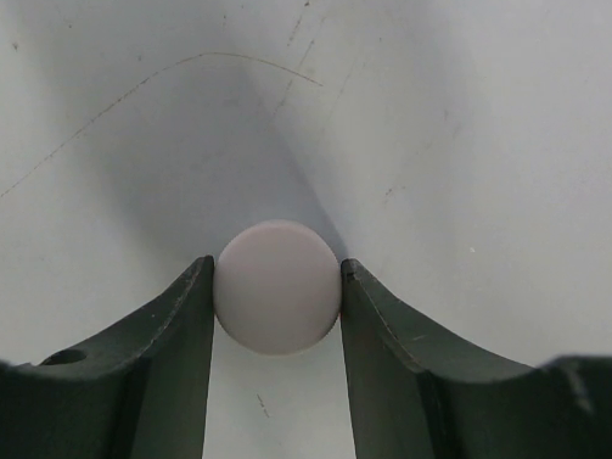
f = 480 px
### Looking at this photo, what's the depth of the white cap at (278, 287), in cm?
Close to 13.5 cm.

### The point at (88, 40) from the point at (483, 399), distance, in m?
Estimated: 0.139 m.

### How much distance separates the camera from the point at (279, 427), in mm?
Estimated at 163 mm.

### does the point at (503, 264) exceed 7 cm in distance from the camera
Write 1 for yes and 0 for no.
1

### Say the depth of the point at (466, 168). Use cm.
That's 14.2 cm.

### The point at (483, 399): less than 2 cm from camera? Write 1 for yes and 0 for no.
0

